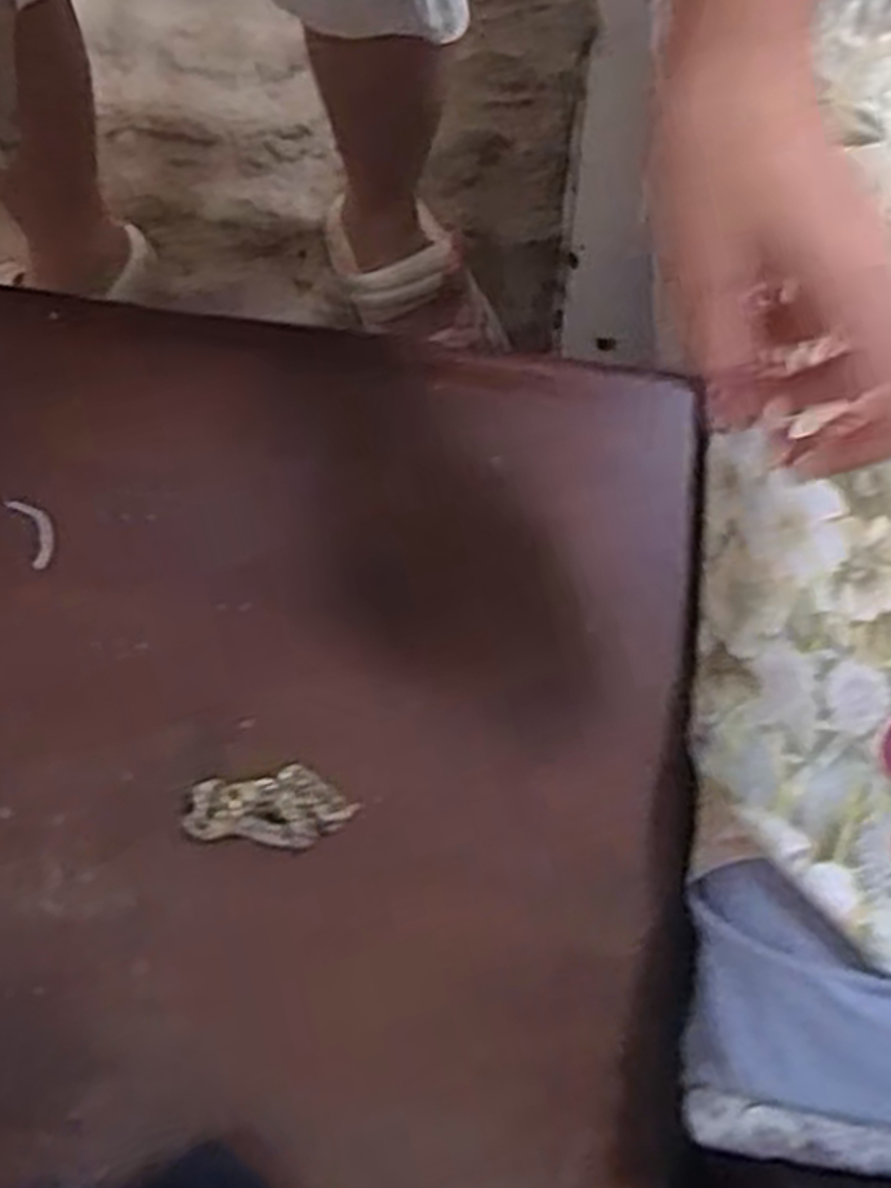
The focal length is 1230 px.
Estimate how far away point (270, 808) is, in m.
0.469
